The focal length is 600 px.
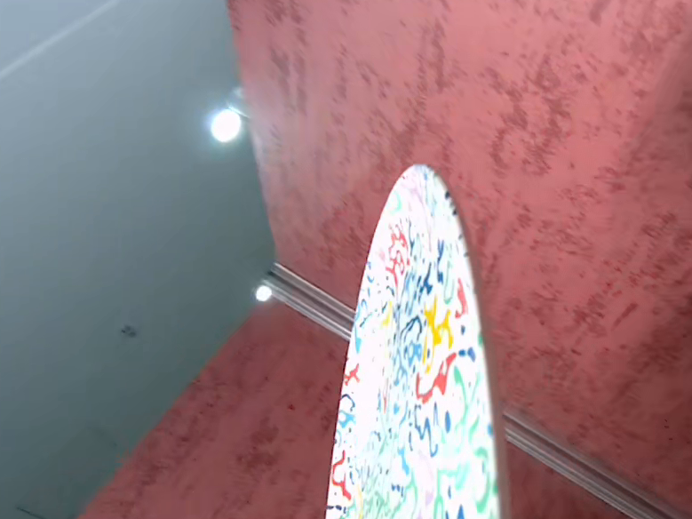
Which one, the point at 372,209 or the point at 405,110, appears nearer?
the point at 405,110

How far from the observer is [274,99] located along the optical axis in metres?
0.673

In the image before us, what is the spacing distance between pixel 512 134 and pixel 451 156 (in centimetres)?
8.0

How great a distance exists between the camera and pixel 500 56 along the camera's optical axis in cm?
43.7

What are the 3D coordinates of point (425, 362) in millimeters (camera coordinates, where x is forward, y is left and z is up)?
(165, -23, -26)

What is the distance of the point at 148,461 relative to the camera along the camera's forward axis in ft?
2.971

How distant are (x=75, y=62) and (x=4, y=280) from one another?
2.265 feet

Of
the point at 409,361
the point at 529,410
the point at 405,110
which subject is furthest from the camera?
the point at 529,410

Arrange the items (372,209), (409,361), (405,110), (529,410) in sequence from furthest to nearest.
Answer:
(529,410), (372,209), (405,110), (409,361)

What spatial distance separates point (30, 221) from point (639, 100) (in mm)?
2170

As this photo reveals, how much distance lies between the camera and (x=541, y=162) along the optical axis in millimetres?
487

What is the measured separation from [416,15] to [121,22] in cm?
190.5

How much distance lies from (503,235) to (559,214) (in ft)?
0.273

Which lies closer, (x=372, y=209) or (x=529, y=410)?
(x=372, y=209)

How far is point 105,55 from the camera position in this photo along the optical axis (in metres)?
2.142

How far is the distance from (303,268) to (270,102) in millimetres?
329

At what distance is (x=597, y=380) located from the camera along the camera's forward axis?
0.684 m

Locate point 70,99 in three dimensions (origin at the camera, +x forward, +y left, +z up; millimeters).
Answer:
(2123, 806, 468)

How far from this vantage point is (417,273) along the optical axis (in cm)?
17.8

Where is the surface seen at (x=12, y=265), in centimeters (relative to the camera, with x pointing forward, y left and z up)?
(224.9, 100.6, -1.2)

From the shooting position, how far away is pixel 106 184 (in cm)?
241.3

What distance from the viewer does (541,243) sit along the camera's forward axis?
564mm
